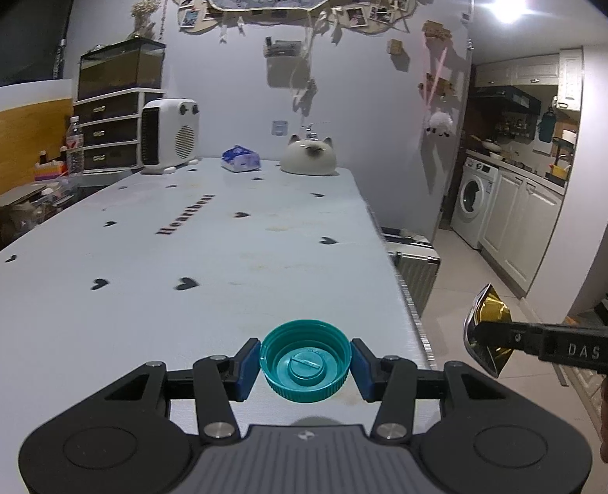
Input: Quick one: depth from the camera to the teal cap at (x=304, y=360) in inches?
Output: 5.5
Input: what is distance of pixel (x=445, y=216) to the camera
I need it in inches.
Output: 120.4
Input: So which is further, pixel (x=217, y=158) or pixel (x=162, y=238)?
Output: pixel (x=217, y=158)
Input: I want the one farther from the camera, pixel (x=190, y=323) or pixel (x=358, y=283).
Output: pixel (x=358, y=283)
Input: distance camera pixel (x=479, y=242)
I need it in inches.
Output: 94.8
